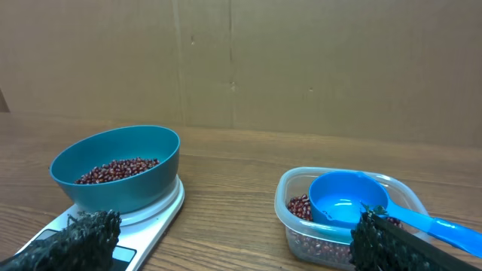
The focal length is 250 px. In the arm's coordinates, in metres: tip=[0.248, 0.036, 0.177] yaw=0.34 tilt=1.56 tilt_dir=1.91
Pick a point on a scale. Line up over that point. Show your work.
Scale: pixel (144, 224)
Spot straight below the gripper: below the image
Offset right in the image ≈ -0.128 m
Offset up in the image ≈ 0.166 m
Image right, in the arm's axes = (cos(yaw), sin(yaw)) = (cos(0.34), sin(0.34)) = (0.943, 0.333)
Image up, in the arm's axes = (-sin(yaw), cos(yaw)) = (-0.333, 0.943)
Move = offset right × image right + offset up × image up = -0.128 × (0.943, 0.333) + 0.166 × (-0.333, 0.943) = (-0.176, 0.114) m
Target = tip + move = (0.248, 0.036) + (-0.176, 0.114) = (0.072, 0.150) m
Distance to move = √((-0.176)² + 0.114²) = 0.210 m
Lined up to begin with (within 0.02 m)? 0.210 ≥ 0.02, so no
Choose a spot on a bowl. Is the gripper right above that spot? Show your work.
Bowl: pixel (146, 141)
Spot straight below the gripper: below the image
Offset right in the image ≈ -0.164 m
Offset up in the image ≈ 0.301 m
Image right, in the arm's axes = (cos(yaw), sin(yaw)) = (cos(0.34), sin(0.34)) = (0.943, 0.333)
Image up, in the arm's axes = (-sin(yaw), cos(yaw)) = (-0.333, 0.943)
Move = offset right × image right + offset up × image up = -0.164 × (0.943, 0.333) + 0.301 × (-0.333, 0.943) = (-0.255, 0.229) m
Target = tip + move = (0.248, 0.036) + (-0.255, 0.229) = (-0.007, 0.265) m
Distance to move = √((-0.255)² + 0.229²) = 0.343 m
Lined up (within 0.02 m)? 0.343 ≥ 0.02, so no
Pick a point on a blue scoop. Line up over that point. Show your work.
Blue scoop: pixel (342, 189)
Spot straight below the gripper: below the image
Offset right in the image ≈ 0.134 m
Offset up in the image ≈ 0.196 m
Image right, in the arm's axes = (cos(yaw), sin(yaw)) = (cos(0.34), sin(0.34)) = (0.943, 0.333)
Image up, in the arm's axes = (-sin(yaw), cos(yaw)) = (-0.333, 0.943)
Move = offset right × image right + offset up × image up = 0.134 × (0.943, 0.333) + 0.196 × (-0.333, 0.943) = (0.061, 0.229) m
Target = tip + move = (0.248, 0.036) + (0.061, 0.229) = (0.309, 0.265) m
Distance to move = √(0.061² + 0.229²) = 0.237 m
Lined up to begin with (within 0.02 m)? 0.237 ≥ 0.02, so no
